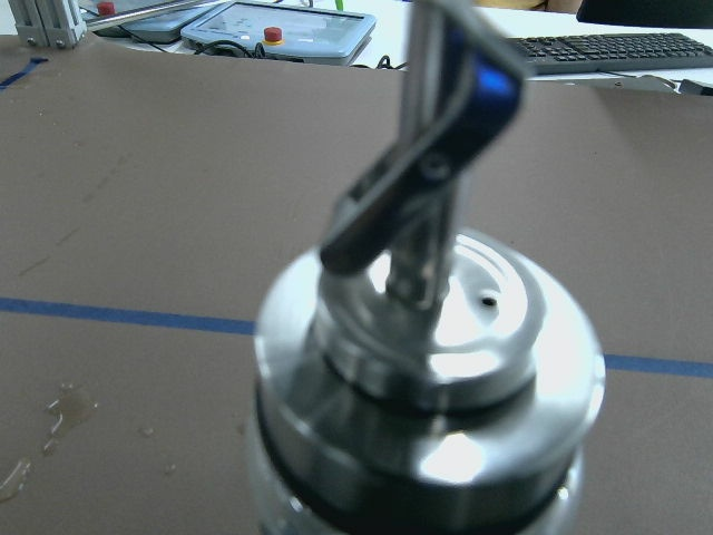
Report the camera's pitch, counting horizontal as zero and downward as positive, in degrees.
roughly 42 deg
